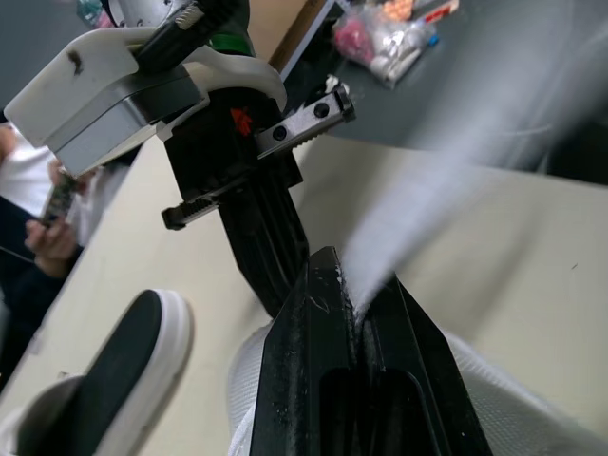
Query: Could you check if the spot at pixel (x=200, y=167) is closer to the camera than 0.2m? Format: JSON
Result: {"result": true}
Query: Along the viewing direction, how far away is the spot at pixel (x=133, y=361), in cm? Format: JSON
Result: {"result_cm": 27.2}
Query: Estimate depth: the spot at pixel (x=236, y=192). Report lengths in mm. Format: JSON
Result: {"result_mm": 162}
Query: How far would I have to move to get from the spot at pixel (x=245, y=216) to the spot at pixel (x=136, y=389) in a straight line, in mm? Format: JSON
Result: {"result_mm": 178}
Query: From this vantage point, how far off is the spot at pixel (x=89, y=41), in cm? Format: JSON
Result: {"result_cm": 9.6}
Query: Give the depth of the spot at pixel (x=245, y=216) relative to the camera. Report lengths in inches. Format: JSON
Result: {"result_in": 6.3}
